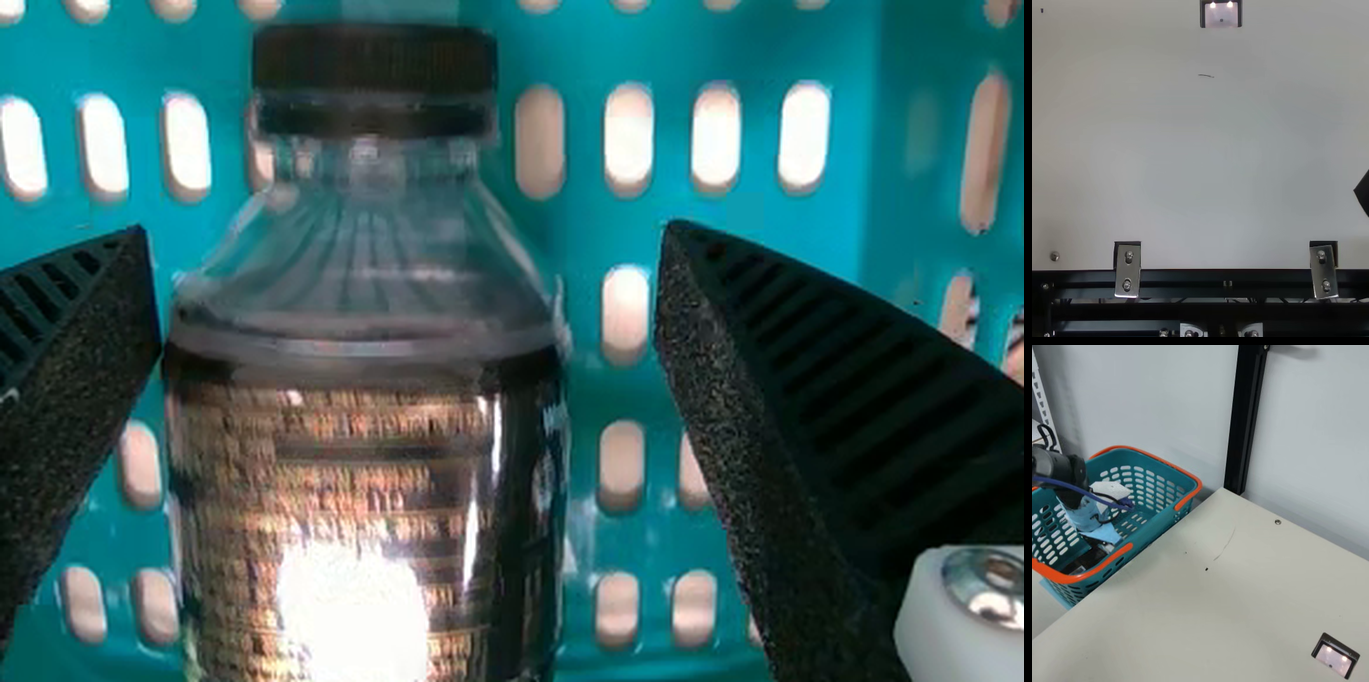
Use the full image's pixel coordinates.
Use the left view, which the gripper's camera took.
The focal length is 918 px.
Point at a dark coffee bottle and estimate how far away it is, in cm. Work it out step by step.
Location: (347, 526)
Edges: (166, 424), (566, 424)
Apparent span = 566 - 166 = 400 px
Real span ~ 6.1 cm
Depth = focal length * real span / apparent span = 918 * 6.1 / 400 = 14.0 cm
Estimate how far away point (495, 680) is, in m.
0.143
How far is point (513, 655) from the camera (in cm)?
14.4
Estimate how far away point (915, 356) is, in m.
0.100
